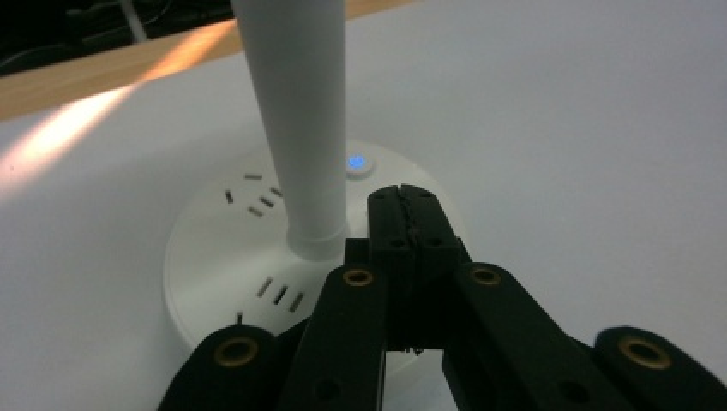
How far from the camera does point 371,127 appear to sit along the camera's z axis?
232mm

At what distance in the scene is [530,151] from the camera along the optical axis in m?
0.221

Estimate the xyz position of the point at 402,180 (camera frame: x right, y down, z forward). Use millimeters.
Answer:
(17, -11, 165)

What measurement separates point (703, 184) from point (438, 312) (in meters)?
0.222

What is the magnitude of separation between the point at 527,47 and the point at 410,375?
0.284 m

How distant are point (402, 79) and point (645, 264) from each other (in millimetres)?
184

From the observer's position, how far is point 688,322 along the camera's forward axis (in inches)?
6.16

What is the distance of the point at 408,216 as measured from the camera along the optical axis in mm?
86

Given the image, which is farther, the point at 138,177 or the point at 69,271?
the point at 138,177

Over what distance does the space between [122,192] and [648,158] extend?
0.300m

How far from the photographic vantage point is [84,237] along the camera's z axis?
178 mm

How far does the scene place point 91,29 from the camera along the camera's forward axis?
1555 millimetres

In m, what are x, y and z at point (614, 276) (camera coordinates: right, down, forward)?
(0.115, 0.033, 0.170)

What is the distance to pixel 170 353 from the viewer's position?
0.144 m

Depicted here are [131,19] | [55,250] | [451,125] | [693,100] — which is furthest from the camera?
[131,19]

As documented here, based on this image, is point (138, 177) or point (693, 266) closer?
point (693, 266)

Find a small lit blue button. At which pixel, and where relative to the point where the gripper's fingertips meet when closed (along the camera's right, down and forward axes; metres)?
[357, 161], offset (-0.012, -0.027, 0.053)

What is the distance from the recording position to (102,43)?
1.567 meters
